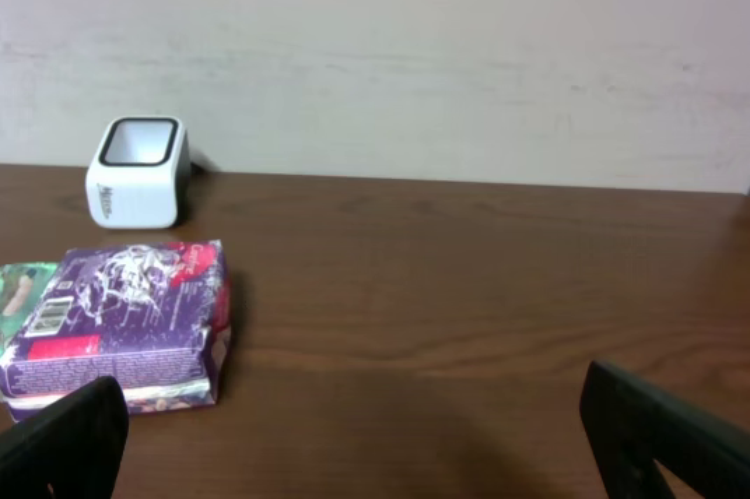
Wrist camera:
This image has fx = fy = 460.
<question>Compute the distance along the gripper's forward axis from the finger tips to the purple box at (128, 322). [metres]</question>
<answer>0.15 meters</answer>
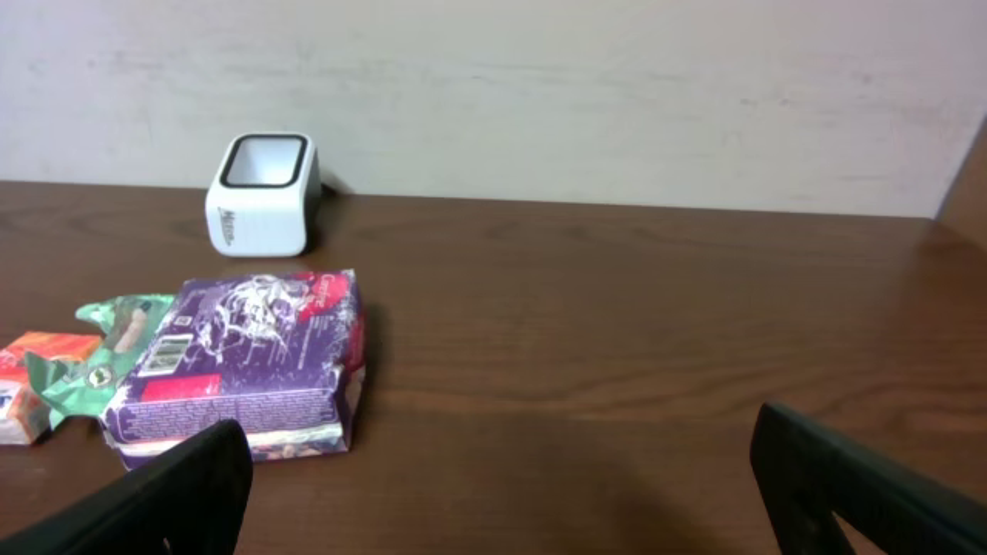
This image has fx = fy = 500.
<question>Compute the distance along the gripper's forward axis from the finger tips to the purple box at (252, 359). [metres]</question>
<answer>0.15 meters</answer>
